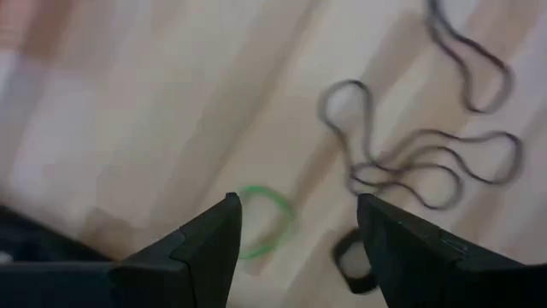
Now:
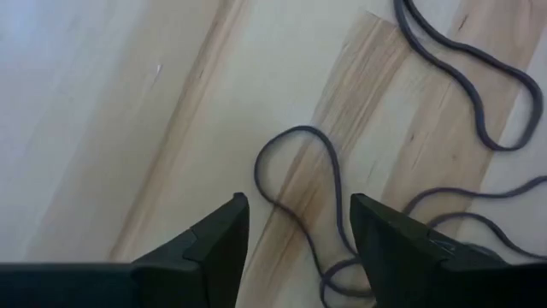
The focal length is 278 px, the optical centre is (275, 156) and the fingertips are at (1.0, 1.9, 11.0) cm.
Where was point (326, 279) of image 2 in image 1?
[352, 173]
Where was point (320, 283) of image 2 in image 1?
[347, 176]
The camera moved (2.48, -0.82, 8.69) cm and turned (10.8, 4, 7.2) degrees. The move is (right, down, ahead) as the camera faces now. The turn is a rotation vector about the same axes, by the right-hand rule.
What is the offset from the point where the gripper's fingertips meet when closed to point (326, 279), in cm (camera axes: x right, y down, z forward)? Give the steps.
Match in image 1: (352, 173)
Lens distortion: small
With the camera's turn undone = (352, 173) rotated by (-10.8, -4, -7.2) degrees = (338, 217)
Disparity in y = 217 - 279 = -62 px
Pixels from centre = 217 - 156 = 61 px
Depth = (focal length * move down - pixels from centre * move ahead) / disparity = (278 * (-0.82) - 61 * 8.69) / (-62) = (-227.96 - 530.09) / (-62) = -758.05 / (-62) = 12.2 cm
Right of the camera = (x - centre x) * depth / focal length = (326 - 275) * 12.2 / 278 = 2.2 cm
Down from the camera = (y - centre y) * depth / focal length = (279 - 156) * 12.2 / 278 = 5.4 cm
From the fingertips = (right, down, depth) - fingertips = (2.2, 5.4, 12.2) - (1.0, 1.9, 11.0) = (1.2, 3.5, 1.2) cm
Would the fingertips close on that exact spot? no
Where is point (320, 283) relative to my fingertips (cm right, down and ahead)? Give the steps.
Match in image 1: (347, 176)
Lens distortion: small
With the camera's turn undone = (347, 176) rotated by (-10.8, -4, -7.2) degrees = (334, 221)
Disparity in y = 221 - 283 = -62 px
Pixels from centre = 221 - 156 = 65 px
Depth = (focal length * move down - pixels from centre * move ahead) / disparity = (278 * (-0.82) - 65 * 8.69) / (-62) = (-227.96 - 564.85) / (-62) = -792.81 / (-62) = 12.8 cm
Right of the camera = (x - centre x) * depth / focal length = (320 - 275) * 12.8 / 278 = 2.1 cm
Down from the camera = (y - centre y) * depth / focal length = (283 - 156) * 12.8 / 278 = 5.8 cm
From the fingertips = (right, down, depth) - fingertips = (2.1, 5.8, 12.8) - (1.0, 1.9, 11.0) = (1.1, 3.9, 1.8) cm
Would the fingertips close on that exact spot? no
